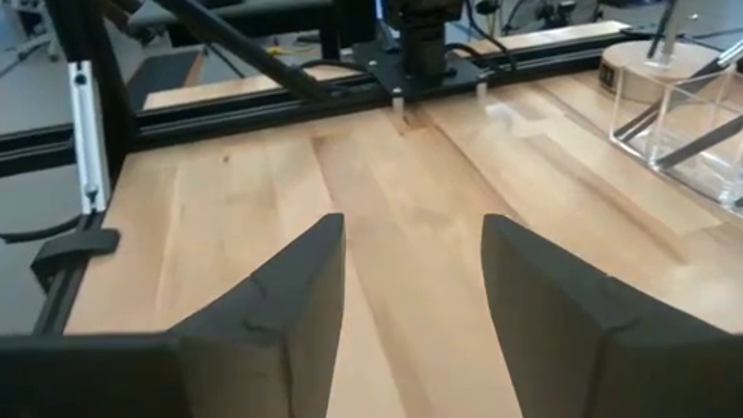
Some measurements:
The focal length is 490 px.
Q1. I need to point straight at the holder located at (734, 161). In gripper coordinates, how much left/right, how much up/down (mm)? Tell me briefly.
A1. Go 278mm right and 87mm down.

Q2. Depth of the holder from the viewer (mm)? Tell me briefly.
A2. Depth: 386mm.

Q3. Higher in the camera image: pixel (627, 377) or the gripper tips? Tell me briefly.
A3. The gripper tips are higher in the camera image.

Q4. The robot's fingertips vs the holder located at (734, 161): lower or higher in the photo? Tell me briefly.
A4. The robot's fingertips are lower in the photo.

